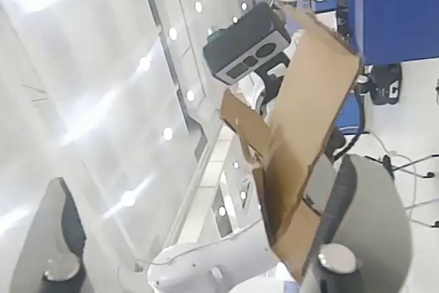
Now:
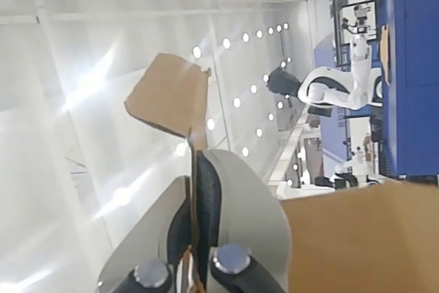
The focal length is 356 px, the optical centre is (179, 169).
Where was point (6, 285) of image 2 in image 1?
out of view
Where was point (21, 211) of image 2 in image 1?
out of view
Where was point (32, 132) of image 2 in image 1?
out of view
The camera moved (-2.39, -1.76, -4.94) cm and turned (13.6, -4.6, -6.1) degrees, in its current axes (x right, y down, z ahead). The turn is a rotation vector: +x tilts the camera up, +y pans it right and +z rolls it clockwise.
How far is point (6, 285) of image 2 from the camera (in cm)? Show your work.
Match in image 1: out of view, so can't triangulate
Depth by eye ≈ 388.4 cm
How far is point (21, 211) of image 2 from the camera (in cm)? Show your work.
Match in image 1: out of view, so can't triangulate
Depth by eye ≈ 410.3 cm
